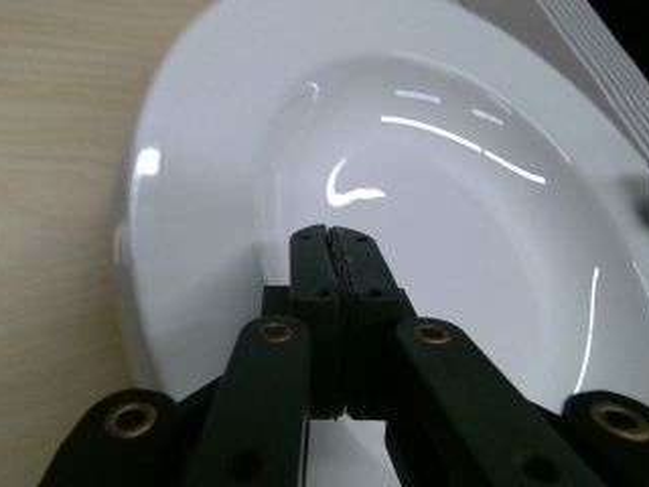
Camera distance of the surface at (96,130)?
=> approximately 141 mm
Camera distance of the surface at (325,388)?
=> approximately 79 mm
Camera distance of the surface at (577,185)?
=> approximately 194 mm
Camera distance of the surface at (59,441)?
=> approximately 101 mm
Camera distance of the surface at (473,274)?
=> approximately 176 mm
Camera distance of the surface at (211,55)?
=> approximately 108 mm
